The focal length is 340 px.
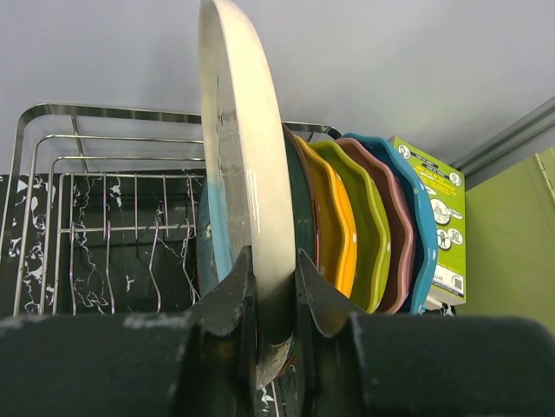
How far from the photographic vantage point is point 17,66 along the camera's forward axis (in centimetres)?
24.0

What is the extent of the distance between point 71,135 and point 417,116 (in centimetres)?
40.1

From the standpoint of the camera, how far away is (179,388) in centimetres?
3.7

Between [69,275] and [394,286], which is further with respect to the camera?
[69,275]

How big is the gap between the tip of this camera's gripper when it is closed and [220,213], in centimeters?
12.4

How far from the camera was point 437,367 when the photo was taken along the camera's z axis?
0.031m

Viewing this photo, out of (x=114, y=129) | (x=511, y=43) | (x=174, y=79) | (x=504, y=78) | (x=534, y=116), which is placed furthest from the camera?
(x=534, y=116)

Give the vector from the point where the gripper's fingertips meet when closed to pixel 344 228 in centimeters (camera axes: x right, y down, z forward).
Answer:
(4.5, -0.9, 8.0)

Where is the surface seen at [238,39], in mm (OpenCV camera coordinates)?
(-15, -60, 117)

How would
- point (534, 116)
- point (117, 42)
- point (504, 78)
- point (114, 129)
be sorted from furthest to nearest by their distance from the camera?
point (534, 116)
point (504, 78)
point (114, 129)
point (117, 42)

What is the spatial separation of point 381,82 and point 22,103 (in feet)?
1.095

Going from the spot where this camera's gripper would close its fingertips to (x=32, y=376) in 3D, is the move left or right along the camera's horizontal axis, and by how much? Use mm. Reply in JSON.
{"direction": "left", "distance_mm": 21}

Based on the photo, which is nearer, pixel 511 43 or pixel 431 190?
pixel 511 43

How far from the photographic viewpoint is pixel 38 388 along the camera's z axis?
30 millimetres

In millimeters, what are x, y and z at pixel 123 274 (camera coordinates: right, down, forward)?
(-163, 64, 349)

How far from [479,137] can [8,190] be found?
2.073ft

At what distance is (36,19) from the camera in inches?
8.41

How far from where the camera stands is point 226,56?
11.6 centimetres

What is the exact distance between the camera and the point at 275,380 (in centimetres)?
35.8

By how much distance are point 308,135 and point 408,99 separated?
0.129 meters

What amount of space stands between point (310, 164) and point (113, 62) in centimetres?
16.9

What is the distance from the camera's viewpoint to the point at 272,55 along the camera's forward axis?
11.40 inches

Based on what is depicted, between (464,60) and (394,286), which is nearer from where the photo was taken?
(394,286)

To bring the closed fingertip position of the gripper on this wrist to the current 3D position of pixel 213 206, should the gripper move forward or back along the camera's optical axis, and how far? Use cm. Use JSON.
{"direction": "forward", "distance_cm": 11.9}

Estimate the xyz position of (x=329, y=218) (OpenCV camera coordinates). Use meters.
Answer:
(0.034, 0.004, 0.235)

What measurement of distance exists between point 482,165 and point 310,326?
63.2 cm

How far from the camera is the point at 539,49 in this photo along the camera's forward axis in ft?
1.216
